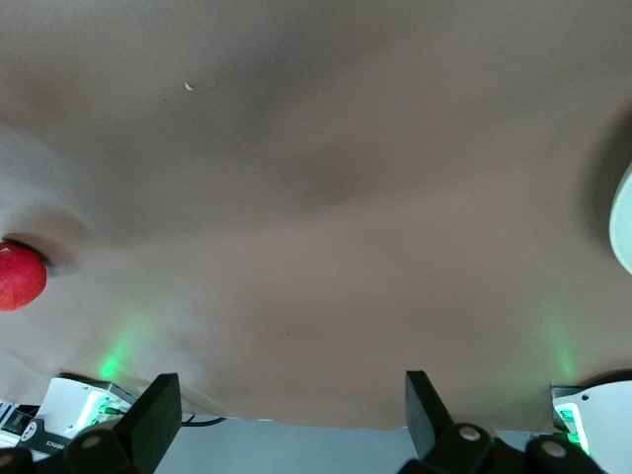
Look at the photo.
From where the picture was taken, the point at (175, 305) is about 20 in away.
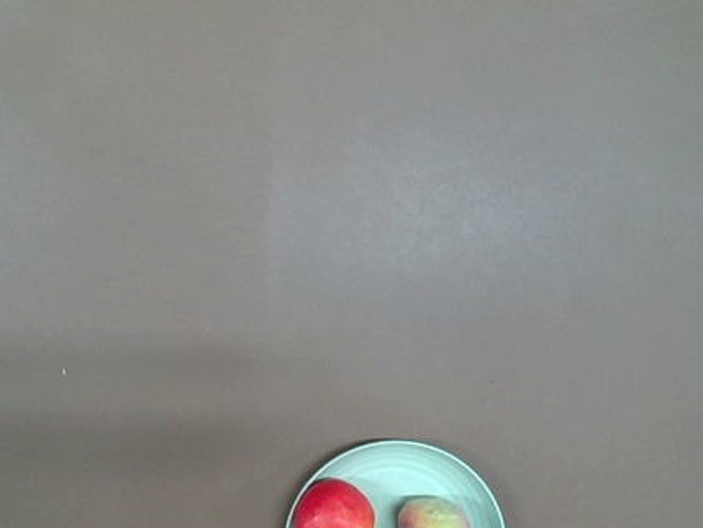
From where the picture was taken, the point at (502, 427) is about 26 in away.
